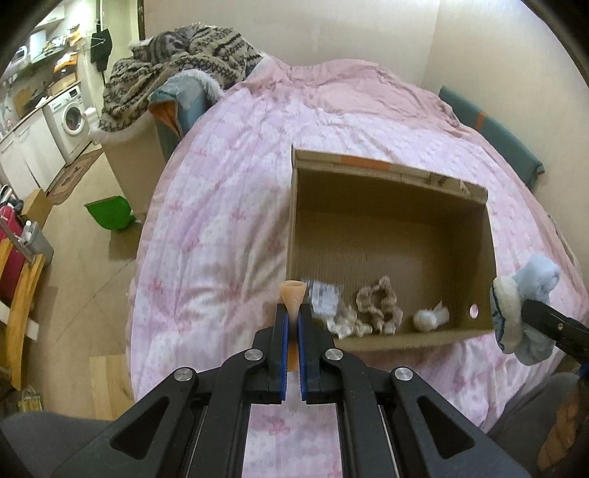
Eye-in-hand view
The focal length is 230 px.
Prompt: In this picture, how far from the camera is the surface at x=455, y=156? Round it.
Response: Measured from the camera, the surface at x=455, y=156 is 65 centimeters away.

Prompt: In this picture, how far from the camera is the surface at x=369, y=154? Round it.
Response: Measured from the camera, the surface at x=369, y=154 is 55 centimeters away.

Prompt: In this picture, how far from the camera is the surface at x=160, y=304? Round it.
Response: Measured from the camera, the surface at x=160, y=304 is 29 centimeters away.

Prompt: In this picture, how far from the camera is the surface at x=182, y=375? Round it.
Response: Measured from the camera, the surface at x=182, y=375 is 7 centimeters away.

Prompt: In this picture, how far from the camera is the surface at x=244, y=266? Round it.
Response: Measured from the camera, the surface at x=244, y=266 is 33 centimeters away.

